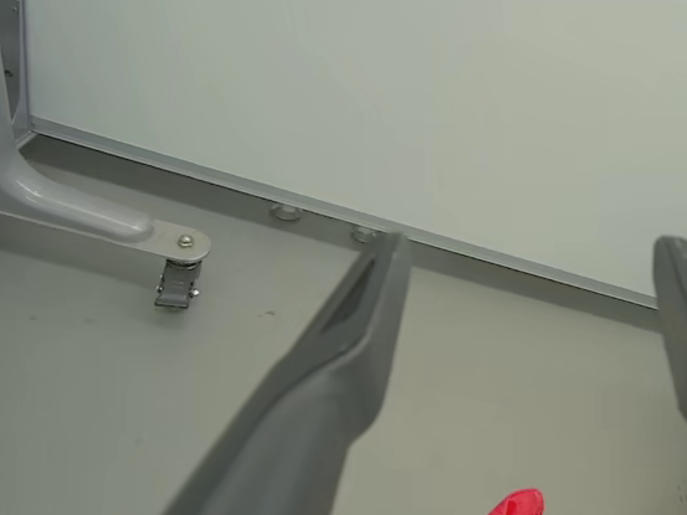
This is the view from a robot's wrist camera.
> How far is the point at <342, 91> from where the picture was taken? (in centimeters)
69.2 centimeters
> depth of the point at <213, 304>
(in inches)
29.6 inches
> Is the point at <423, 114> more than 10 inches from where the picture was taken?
Yes
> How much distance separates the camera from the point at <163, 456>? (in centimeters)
60.6 centimeters
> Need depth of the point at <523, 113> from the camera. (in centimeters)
66.0 centimeters
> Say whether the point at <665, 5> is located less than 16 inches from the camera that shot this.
No
